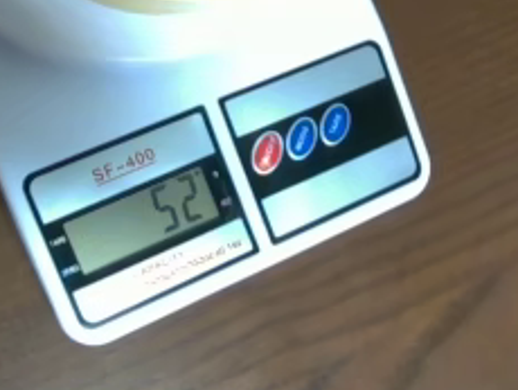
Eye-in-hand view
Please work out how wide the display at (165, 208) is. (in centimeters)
1.9 cm.
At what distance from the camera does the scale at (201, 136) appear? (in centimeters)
25.4 cm.
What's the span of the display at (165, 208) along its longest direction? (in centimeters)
5.1 cm.
